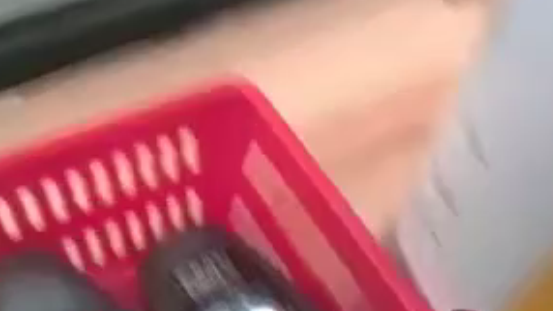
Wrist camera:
Along the viewing direction, how far away is the spot at pixel (x=524, y=292), in inches? Leave out the unit.
4.7

What is the true 3D distance from the red basket located at (x=87, y=176) to the spot at pixel (x=151, y=205), in inches? Leave out the unit.
1.0

The spot at pixel (x=517, y=33) from the spot at pixel (x=325, y=145), distance, in inches? Leave out the unit.
5.7

